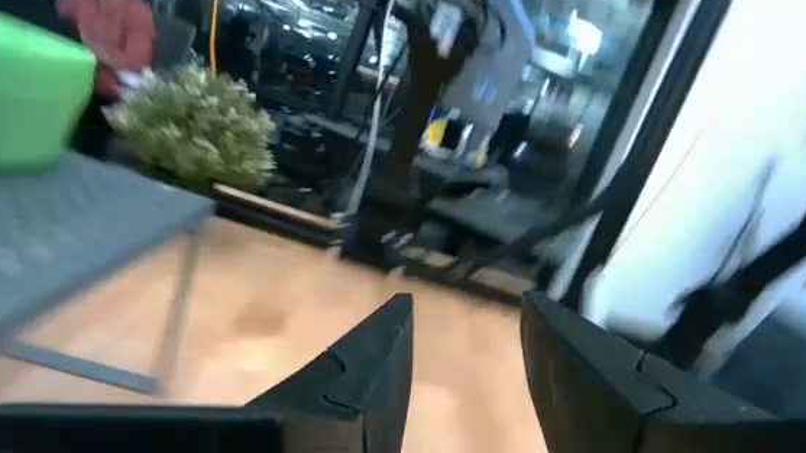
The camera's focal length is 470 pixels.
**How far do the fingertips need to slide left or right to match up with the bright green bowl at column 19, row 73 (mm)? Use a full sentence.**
The left/right displacement of the bright green bowl at column 19, row 73 relative to the tool tip is 201 mm left.

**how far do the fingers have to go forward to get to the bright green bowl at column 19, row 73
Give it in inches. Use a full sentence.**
The approach-axis offset between the TCP and the bright green bowl at column 19, row 73 is 5.6 in.

